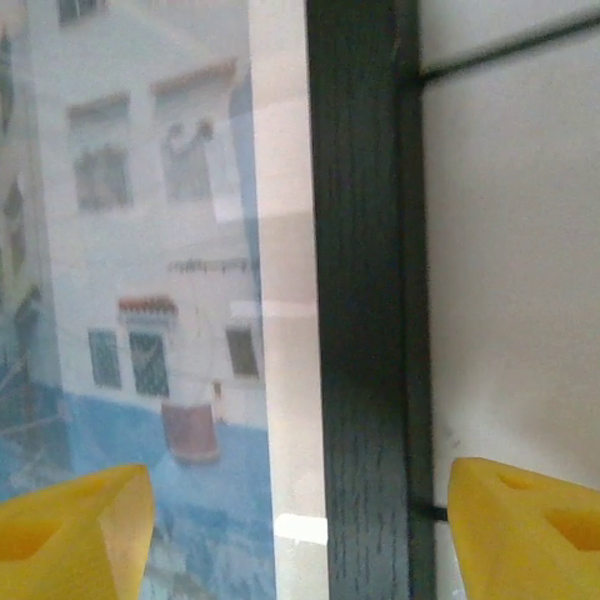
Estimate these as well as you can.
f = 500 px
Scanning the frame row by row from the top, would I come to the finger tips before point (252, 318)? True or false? False.
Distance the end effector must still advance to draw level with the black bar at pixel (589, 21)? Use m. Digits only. 0.038
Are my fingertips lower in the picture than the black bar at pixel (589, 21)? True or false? True.
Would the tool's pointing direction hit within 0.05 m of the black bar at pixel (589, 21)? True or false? False.
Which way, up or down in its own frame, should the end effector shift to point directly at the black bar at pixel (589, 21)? up
